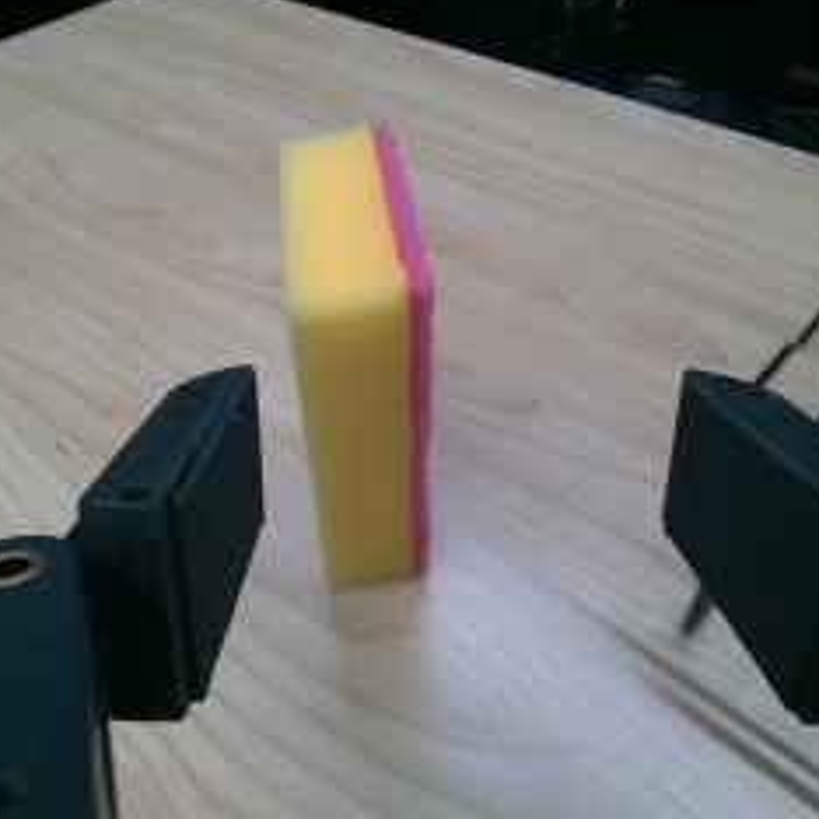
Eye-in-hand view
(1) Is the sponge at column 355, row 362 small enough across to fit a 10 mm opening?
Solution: no
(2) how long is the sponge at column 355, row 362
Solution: 124 mm
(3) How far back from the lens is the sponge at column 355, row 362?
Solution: 158 mm
